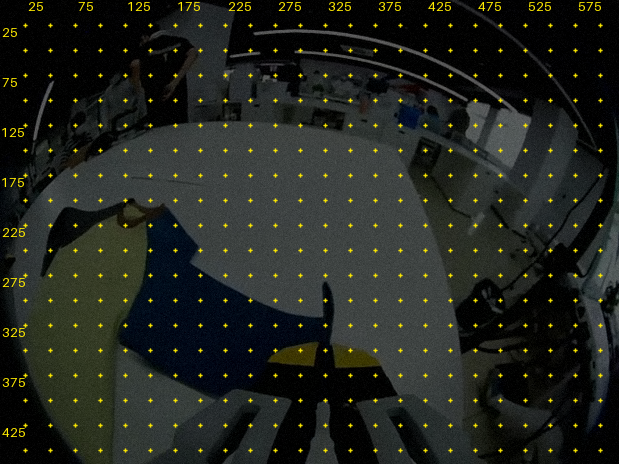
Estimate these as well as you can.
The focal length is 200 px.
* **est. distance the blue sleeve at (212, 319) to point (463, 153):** 2742 mm.
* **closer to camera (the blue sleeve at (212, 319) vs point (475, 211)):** The blue sleeve at (212, 319).
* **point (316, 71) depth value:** 4103 mm.
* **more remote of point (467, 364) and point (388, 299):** Point (467, 364).
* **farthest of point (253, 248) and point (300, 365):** Point (253, 248).
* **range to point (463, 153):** 1816 mm.
